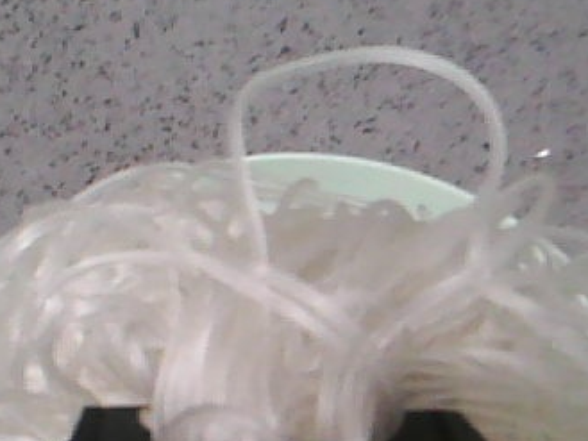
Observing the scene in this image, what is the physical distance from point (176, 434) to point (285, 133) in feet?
0.620

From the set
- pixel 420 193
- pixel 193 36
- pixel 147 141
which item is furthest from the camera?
pixel 193 36

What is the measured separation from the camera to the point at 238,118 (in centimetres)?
27.6

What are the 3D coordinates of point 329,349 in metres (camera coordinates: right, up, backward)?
(0.004, -0.016, -0.106)

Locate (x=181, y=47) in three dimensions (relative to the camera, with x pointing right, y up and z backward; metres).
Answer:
(-0.037, 0.057, -0.291)

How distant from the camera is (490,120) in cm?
28.0

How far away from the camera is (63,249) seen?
129 mm

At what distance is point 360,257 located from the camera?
0.118 m

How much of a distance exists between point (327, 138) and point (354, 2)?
0.056 meters

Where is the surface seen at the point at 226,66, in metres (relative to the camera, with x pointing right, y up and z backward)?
(-0.022, 0.050, -0.288)

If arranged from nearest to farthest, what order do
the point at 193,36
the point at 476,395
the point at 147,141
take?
1. the point at 476,395
2. the point at 147,141
3. the point at 193,36

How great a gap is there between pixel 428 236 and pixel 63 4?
215 millimetres

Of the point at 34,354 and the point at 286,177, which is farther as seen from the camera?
the point at 286,177

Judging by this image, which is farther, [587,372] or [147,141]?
[147,141]

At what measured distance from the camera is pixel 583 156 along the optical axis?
0.278 meters

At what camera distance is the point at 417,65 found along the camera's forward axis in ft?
0.956

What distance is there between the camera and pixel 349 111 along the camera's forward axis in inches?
11.10

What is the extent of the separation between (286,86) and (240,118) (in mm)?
20

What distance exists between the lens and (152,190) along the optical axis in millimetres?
131

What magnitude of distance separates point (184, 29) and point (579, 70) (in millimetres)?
130

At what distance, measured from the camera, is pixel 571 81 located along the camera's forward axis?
0.957ft

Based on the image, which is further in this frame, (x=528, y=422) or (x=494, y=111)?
(x=494, y=111)

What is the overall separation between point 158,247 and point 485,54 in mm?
199
